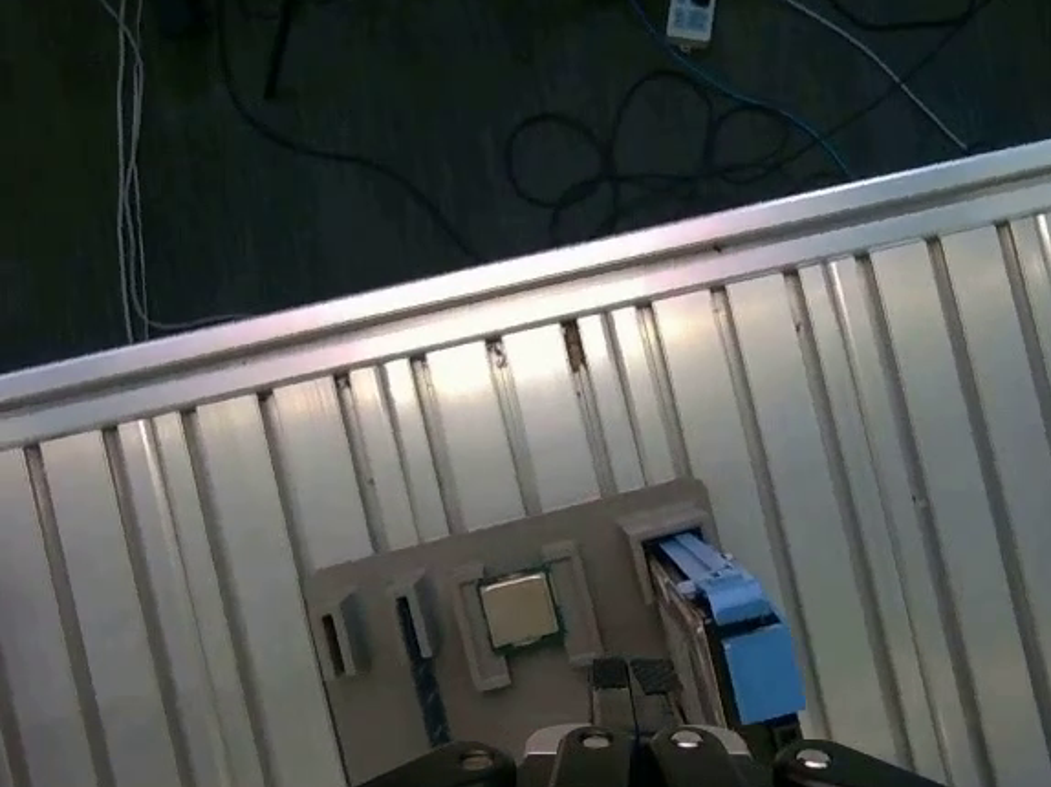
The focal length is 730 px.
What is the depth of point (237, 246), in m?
1.21
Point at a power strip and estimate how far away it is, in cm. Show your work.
Pixel: (682, 19)
Endpoints: (671, 3), (715, 9)
Span in the image = √((715 - 671)² + (9 - 3)²) = 44 px
Physical span ≈ 7.6 cm
Depth = focal length · physical span / span in the image = 730 · 7.6 / 44 = 126.1 cm
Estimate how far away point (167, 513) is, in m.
0.37
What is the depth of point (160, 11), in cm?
118.8
